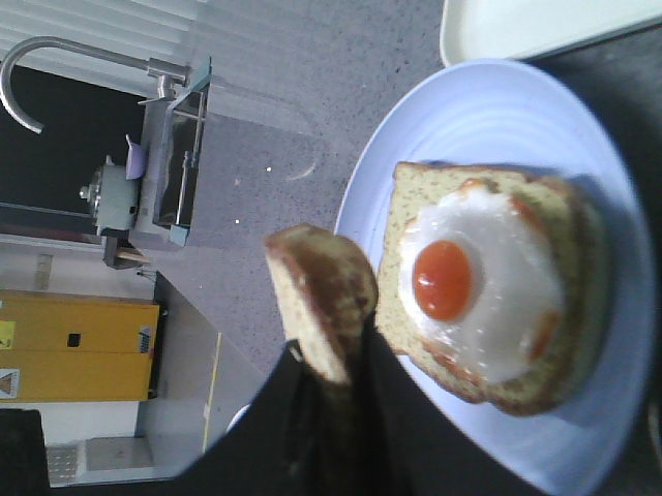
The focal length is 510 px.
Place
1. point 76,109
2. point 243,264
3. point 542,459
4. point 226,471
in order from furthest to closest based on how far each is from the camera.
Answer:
point 76,109 → point 243,264 → point 542,459 → point 226,471

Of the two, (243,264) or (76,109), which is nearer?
(243,264)

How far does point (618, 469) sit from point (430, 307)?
3.65 inches

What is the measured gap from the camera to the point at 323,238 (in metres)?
0.114

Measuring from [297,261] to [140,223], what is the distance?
1.711 metres

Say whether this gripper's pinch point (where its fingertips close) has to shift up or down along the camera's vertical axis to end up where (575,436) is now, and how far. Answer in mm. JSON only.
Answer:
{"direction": "down", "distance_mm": 47}

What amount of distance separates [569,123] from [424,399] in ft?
0.510

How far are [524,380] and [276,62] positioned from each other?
1.618ft

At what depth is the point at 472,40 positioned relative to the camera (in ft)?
0.940

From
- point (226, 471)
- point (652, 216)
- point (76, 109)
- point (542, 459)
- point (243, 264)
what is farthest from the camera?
point (76, 109)

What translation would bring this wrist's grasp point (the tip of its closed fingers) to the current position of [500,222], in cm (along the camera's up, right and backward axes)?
(3.7, 6.9, -9.5)

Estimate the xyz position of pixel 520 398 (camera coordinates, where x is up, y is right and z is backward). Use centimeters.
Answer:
(-6.5, 7.8, -20.6)

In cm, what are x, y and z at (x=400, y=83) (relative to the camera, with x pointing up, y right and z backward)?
(10.6, 5.1, -35.4)

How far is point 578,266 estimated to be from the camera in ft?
0.628

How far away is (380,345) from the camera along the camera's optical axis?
0.345 ft

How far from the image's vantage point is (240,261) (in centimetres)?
62.3

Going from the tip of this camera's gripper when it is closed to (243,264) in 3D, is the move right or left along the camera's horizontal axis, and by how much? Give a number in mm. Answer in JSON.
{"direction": "left", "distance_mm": 104}

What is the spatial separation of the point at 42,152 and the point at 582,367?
1950 millimetres

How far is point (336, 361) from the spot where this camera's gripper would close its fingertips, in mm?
24

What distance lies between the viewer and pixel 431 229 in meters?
0.245

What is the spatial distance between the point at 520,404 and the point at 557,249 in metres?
0.065

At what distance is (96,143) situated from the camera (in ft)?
6.060

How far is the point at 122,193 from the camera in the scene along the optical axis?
181.3 centimetres

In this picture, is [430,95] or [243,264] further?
[243,264]

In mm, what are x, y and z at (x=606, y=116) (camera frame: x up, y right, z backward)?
(50, 116, -213)

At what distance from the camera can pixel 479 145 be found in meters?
0.270

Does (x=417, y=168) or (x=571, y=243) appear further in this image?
(x=417, y=168)
